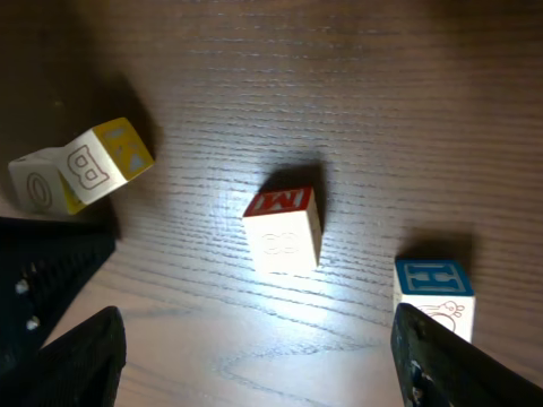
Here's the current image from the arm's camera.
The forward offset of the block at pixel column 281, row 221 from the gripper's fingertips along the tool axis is 3 in.
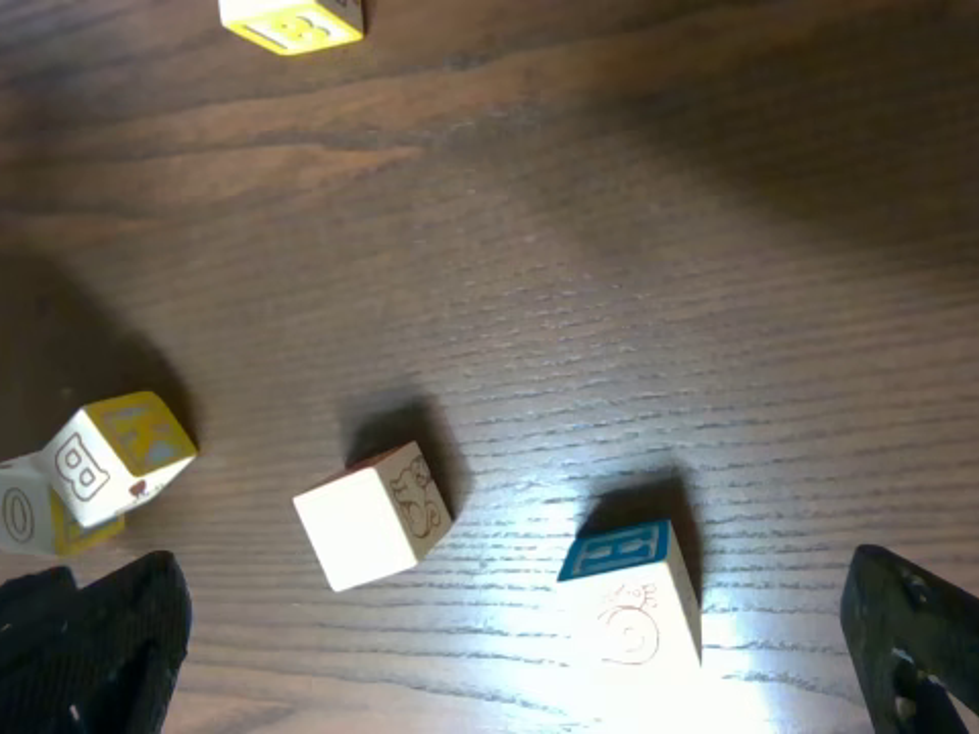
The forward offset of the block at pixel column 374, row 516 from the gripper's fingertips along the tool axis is 3 in.
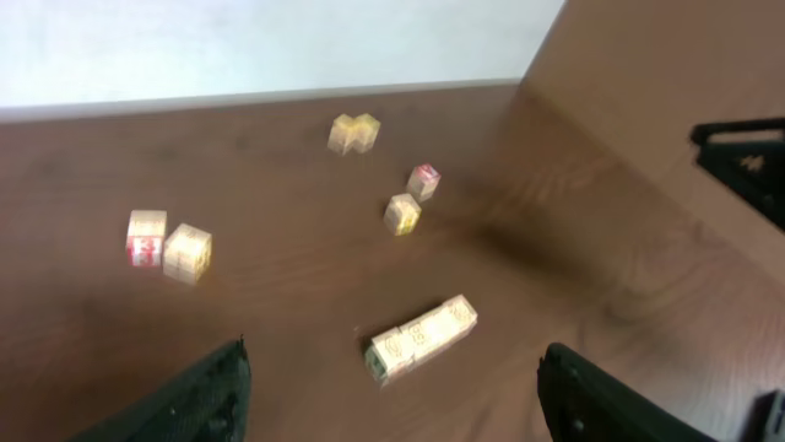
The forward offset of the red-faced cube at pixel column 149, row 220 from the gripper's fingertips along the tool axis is 10 in.
